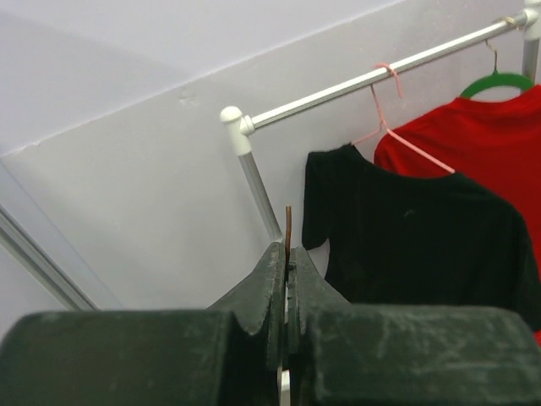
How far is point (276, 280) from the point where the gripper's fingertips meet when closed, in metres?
0.049

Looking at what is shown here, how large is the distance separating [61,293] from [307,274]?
75.6 centimetres

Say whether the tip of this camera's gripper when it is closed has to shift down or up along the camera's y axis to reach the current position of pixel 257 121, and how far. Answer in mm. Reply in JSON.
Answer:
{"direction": "up", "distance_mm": 130}

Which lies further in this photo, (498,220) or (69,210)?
(69,210)

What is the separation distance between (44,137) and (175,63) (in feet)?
0.817

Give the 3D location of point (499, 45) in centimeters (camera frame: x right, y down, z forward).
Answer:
(47.9, -33.0, 73.4)

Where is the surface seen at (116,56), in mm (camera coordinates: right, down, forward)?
(-246, -235, 597)

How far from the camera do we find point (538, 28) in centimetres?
51.9

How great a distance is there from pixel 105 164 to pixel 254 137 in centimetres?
27.5

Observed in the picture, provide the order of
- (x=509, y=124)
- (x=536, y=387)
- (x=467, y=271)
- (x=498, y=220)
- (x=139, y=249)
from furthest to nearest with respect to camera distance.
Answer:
1. (x=139, y=249)
2. (x=509, y=124)
3. (x=467, y=271)
4. (x=498, y=220)
5. (x=536, y=387)

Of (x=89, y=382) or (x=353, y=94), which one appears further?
(x=353, y=94)

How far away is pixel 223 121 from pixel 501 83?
1.480ft

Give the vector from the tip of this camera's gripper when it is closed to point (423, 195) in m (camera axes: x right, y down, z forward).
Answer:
(0.233, -0.030, 0.405)

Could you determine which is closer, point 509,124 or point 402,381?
point 402,381

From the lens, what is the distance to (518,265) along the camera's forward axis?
48.8 cm

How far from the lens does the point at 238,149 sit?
0.510 metres

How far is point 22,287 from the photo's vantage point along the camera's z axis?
0.721m

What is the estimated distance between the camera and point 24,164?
24.88 inches

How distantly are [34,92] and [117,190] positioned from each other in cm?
20.1

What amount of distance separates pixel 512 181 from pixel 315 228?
39.7 cm

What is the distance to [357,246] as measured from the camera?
0.756m

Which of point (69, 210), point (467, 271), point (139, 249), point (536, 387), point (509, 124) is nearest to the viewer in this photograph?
point (536, 387)

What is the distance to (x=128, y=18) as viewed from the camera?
57.9 cm

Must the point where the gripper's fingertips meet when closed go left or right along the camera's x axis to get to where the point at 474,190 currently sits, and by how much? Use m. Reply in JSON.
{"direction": "right", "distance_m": 0.277}

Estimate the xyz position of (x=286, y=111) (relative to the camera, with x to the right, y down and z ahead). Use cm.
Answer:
(2.3, -12.7, 50.6)

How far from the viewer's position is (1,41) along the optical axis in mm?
548

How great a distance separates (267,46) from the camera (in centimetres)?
65.2
